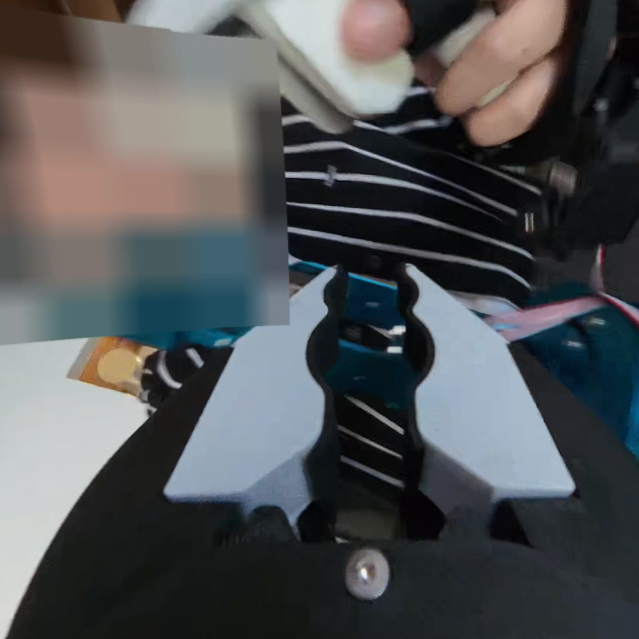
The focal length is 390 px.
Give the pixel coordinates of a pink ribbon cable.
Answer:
(559,313)

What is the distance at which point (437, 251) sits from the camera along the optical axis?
34.8 cm

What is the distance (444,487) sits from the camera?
2.70 inches

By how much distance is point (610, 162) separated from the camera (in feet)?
0.530

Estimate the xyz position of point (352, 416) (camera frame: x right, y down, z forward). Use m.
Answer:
(0.025, 0.066, 0.271)

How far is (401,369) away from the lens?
0.484 feet

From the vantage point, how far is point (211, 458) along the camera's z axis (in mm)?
73

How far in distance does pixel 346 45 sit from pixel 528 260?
31.3 centimetres

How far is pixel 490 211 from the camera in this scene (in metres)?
0.350

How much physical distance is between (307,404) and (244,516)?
0.022m

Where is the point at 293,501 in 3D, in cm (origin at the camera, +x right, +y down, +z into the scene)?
(-0.4, 3.3, 7.4)

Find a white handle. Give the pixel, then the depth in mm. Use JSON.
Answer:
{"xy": [336, 45], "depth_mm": 113}

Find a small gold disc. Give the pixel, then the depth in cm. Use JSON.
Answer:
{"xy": [119, 364], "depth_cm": 27.7}

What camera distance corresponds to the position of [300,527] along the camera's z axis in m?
0.200

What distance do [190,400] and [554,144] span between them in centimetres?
15.7

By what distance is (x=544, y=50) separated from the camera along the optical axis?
4.85 inches
